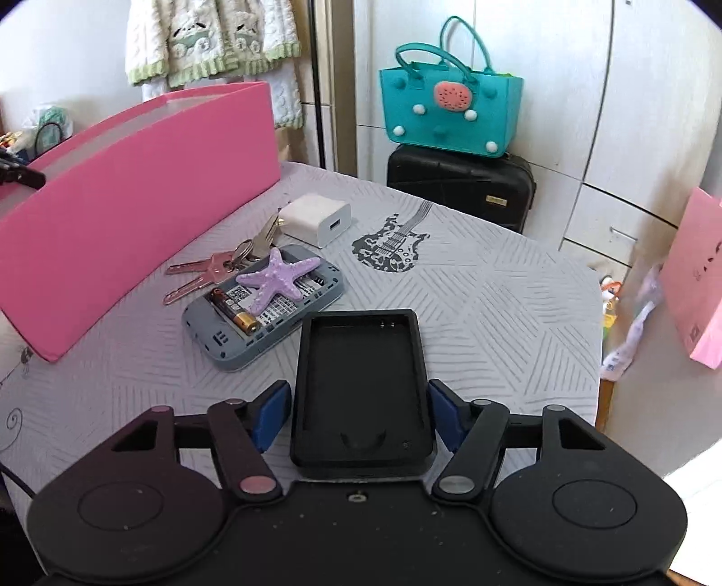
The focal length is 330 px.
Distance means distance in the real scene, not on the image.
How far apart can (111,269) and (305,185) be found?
0.20 meters

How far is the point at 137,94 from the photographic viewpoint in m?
1.07

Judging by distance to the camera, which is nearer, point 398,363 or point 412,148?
point 398,363

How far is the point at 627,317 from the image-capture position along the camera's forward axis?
74.7 cm

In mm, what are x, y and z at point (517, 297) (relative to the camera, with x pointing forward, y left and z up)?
(215, -113, 11)

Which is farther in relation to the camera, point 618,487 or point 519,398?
point 519,398

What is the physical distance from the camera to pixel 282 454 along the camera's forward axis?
0.13 meters

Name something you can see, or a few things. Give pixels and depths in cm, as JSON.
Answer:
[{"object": "white charger", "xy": [316, 218], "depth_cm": 24.1}, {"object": "grey device shell", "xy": [266, 306], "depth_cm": 19.6}, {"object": "teal bag", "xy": [449, 112], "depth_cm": 64.6}, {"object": "black suitcase", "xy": [460, 189], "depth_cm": 72.3}, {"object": "battery", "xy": [233, 310], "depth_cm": 19.0}, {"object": "black tray-like case", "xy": [361, 388], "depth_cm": 14.1}]

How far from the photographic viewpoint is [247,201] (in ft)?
1.00

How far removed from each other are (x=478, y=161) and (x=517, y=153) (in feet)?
0.63

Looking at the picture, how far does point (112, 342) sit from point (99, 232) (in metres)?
0.08

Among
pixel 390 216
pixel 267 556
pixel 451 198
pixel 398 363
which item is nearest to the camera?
pixel 267 556

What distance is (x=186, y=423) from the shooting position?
80 mm

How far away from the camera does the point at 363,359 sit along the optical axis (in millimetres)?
155

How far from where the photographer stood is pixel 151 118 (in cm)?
32.9

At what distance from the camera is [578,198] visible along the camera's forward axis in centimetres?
75.8

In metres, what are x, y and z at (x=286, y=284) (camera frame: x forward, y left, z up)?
(0.198, 0.041, 0.017)

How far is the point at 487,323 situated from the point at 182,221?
0.803 ft
